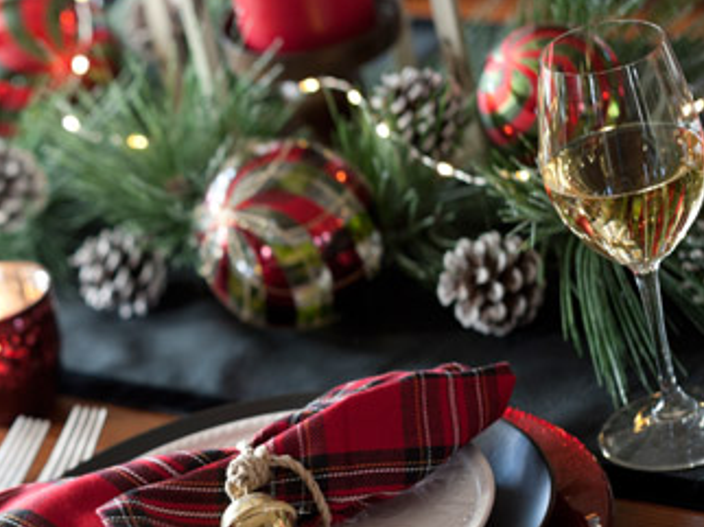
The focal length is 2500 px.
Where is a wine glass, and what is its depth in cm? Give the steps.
Pixel: (632, 213)
Edges: (597, 25), (685, 466)
Span in the image = √((685 - 597)² + (466 - 25)²) = 450 px
Actual span ≈ 20.6 cm
Depth = focal length · actual span / span in the image = 2500 · 20.6 / 450 = 114.4 cm
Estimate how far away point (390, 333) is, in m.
1.394
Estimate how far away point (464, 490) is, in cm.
115.9
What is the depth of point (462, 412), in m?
1.163
